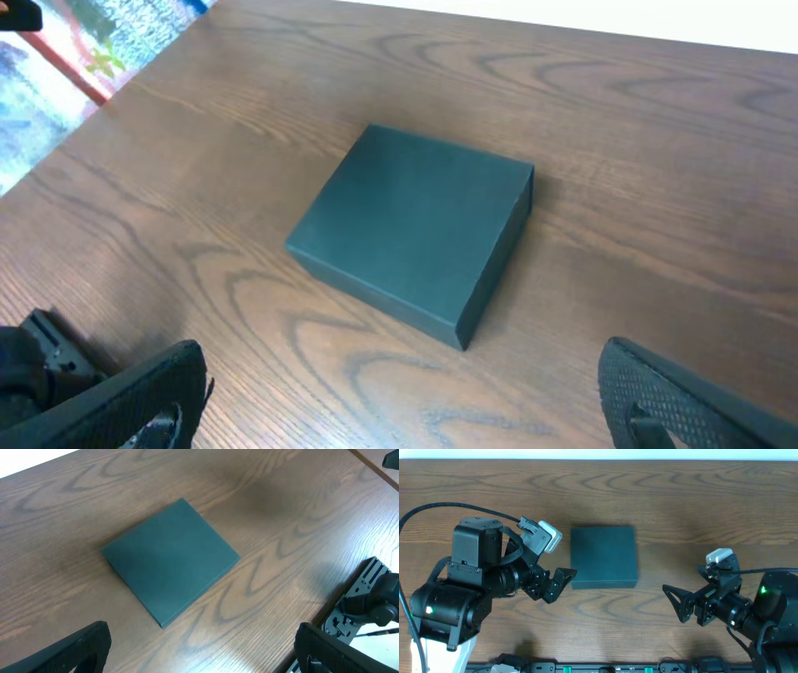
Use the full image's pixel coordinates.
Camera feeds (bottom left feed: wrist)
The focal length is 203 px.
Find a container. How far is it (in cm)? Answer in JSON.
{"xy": [169, 558], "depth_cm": 38.4}
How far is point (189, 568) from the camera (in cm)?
38.4
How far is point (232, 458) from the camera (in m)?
0.63
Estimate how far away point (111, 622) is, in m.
0.40
